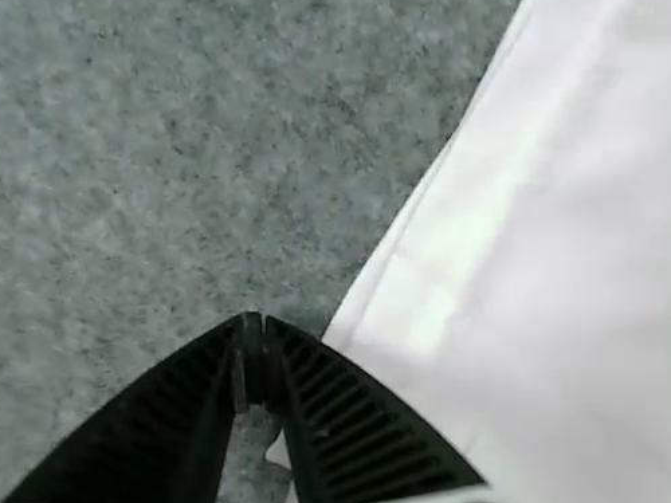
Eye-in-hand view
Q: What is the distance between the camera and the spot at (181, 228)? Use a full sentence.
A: From the lens, the spot at (181, 228) is about 13.0 cm away.
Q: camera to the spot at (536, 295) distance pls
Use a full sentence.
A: In this image, the depth of the spot at (536, 295) is roughly 12.9 cm.
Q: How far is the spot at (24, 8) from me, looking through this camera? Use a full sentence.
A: The scene depth at the spot at (24, 8) is 12.5 cm.
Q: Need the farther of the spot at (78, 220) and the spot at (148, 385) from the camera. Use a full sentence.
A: Between the spot at (148, 385) and the spot at (78, 220), the one that lies farther from the camera is the spot at (78, 220).
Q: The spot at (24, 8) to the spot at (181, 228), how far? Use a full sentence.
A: A straight line from the spot at (24, 8) to the spot at (181, 228) would be 5.8 cm long.
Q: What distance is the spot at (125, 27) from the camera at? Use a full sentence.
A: The distance between the lens and the spot at (125, 27) is 12.6 cm.
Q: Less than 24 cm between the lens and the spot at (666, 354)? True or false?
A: true
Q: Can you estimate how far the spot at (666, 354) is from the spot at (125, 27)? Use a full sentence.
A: The spot at (125, 27) and the spot at (666, 354) sit about 13.0 cm from each other.
